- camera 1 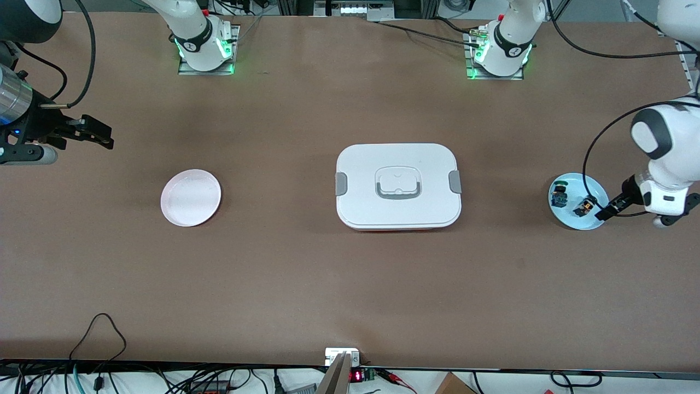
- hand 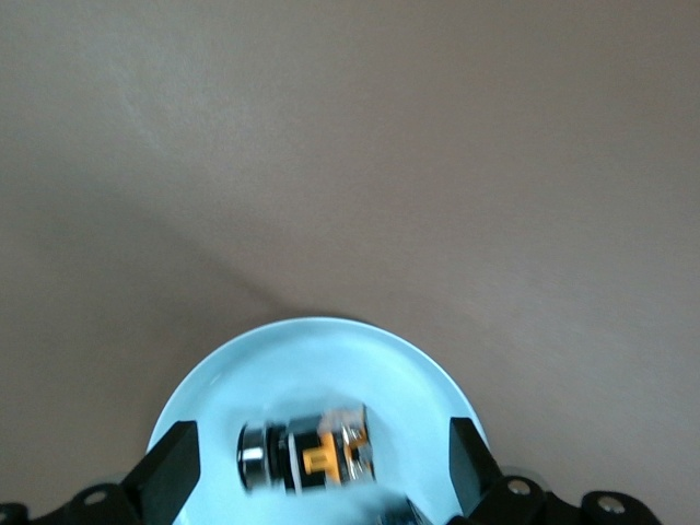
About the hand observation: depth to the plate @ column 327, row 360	240 mm
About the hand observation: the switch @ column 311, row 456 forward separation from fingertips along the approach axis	39 mm
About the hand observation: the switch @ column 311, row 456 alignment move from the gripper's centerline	11 mm to the left, 34 mm down
